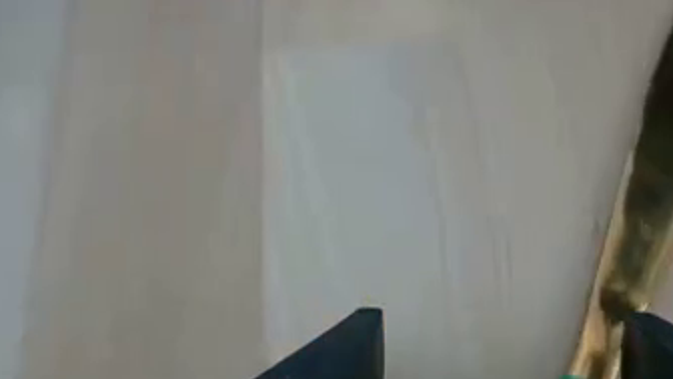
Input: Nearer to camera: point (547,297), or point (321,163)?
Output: point (547,297)
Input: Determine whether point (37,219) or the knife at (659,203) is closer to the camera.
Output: knife at (659,203)
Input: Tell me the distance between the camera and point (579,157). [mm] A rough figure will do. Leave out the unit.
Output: 137
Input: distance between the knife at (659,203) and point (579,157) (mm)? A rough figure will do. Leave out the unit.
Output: 20
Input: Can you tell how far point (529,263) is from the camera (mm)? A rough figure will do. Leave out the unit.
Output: 129
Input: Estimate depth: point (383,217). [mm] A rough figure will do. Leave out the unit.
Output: 138
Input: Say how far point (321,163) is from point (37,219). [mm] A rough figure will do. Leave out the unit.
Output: 63
